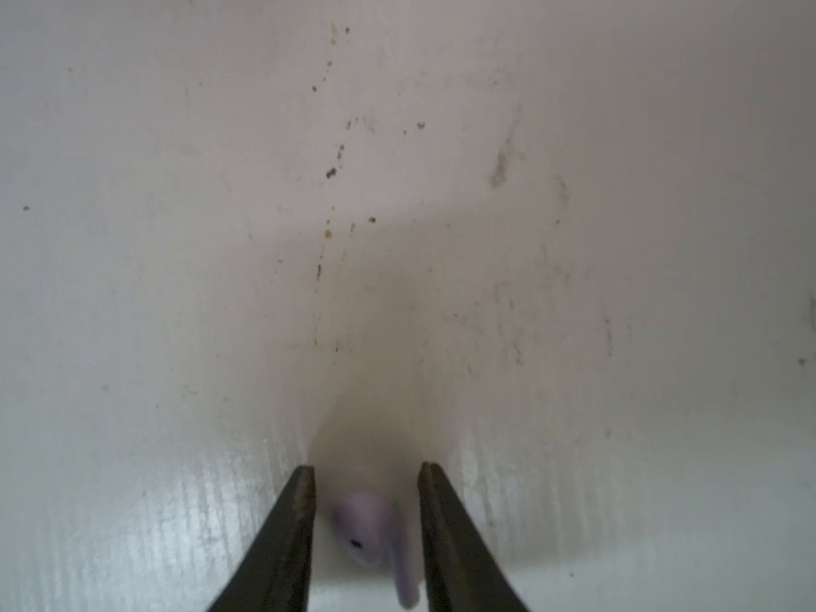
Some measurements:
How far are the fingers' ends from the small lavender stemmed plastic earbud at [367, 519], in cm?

1.2 cm

